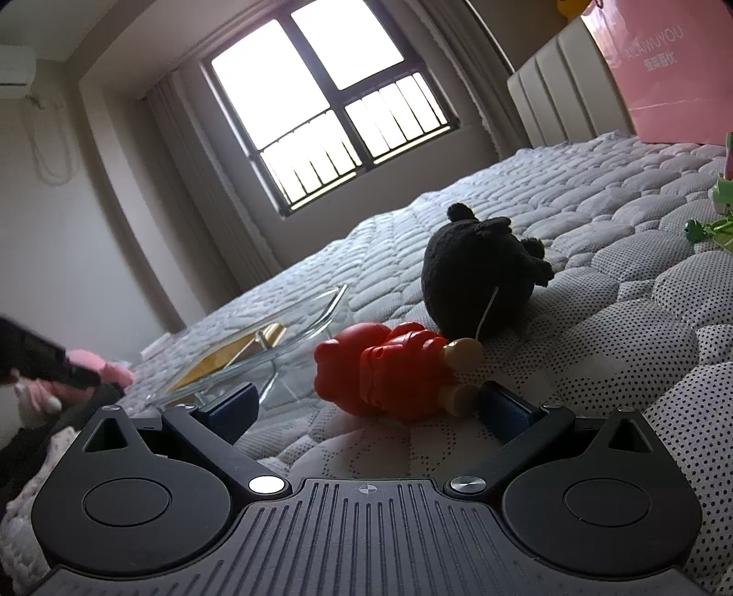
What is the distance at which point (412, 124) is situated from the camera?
2.05 metres

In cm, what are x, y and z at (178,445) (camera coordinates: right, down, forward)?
(-4.6, 3.5, 7.0)

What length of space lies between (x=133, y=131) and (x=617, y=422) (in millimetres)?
2769

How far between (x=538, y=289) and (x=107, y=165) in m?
2.19

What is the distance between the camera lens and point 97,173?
4.718 ft

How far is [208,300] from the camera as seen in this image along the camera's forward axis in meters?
2.02

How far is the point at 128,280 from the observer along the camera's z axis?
59.26 inches

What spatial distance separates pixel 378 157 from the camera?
2.15m

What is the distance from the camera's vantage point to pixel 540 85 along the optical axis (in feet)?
2.88

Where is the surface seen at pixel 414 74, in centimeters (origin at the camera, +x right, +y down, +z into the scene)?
(32.8, -154.5, 193.5)

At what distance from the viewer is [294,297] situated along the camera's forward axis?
27.40 inches

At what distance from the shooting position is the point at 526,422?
8.3 centimetres

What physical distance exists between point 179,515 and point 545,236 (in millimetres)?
331

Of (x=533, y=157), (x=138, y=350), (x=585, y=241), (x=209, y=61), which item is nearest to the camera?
(x=585, y=241)

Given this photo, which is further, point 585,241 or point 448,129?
point 448,129

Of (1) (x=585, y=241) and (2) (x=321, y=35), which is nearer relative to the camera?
(1) (x=585, y=241)

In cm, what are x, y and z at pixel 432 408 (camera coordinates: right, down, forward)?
(2.7, 4.4, 13.5)

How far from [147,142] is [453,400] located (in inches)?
106.79

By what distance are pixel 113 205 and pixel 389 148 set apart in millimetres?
1769

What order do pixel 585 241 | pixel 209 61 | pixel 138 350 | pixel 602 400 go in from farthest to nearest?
1. pixel 209 61
2. pixel 138 350
3. pixel 585 241
4. pixel 602 400

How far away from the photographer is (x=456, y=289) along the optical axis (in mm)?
177

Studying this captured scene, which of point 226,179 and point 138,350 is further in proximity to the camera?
point 226,179

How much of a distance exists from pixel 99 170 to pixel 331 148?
1.53 meters
